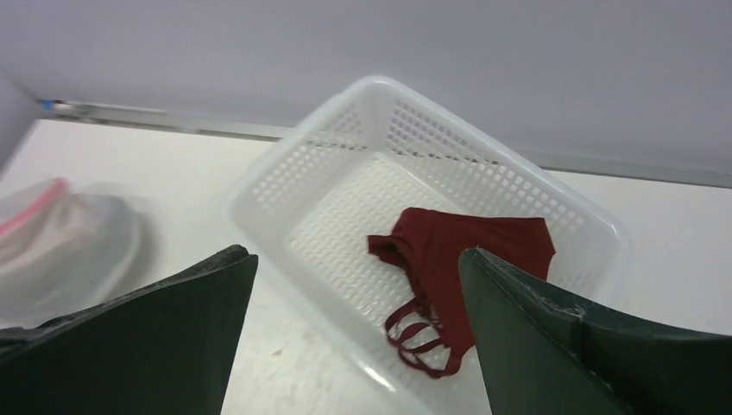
**Tell me how far the end effector's fingertips are from the white basket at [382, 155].**
0.384 metres

**quick check: the bag at [433, 235] left or right of the tool tip**
right

**Approach-axis distance from fingertips to the bag at [433, 235], please.**
0.155 metres

